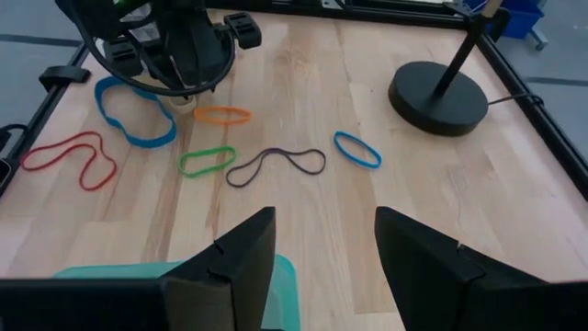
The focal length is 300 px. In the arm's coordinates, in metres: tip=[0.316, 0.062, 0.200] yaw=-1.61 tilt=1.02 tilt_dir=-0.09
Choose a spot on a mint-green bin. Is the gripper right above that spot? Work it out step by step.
Mint-green bin: at (282, 313)
Spot straight below the gripper: (289, 324)
Error right in the picture ≈ -0.007 m
Error up in the picture ≈ 0.009 m
Picture right, in the arm's axes = (cos(yaw), sin(yaw)) = (cos(-1.61), sin(-1.61)) = (-0.039, -0.999)
Picture up, in the arm's axes = (-sin(yaw), cos(yaw)) = (0.999, -0.039)
Move = error right · picture right + error up · picture up = -0.007 · (-0.039, -0.999) + 0.009 · (0.999, -0.039) = (0.009, 0.007) m
Target = tip + move = (0.316, 0.062) + (0.009, 0.007) = (0.325, 0.069) m
Length of the move = √(0.009² + 0.007²) = 0.011 m
Lined up (within 0.02 m)? 0.011 < 0.02, so yes
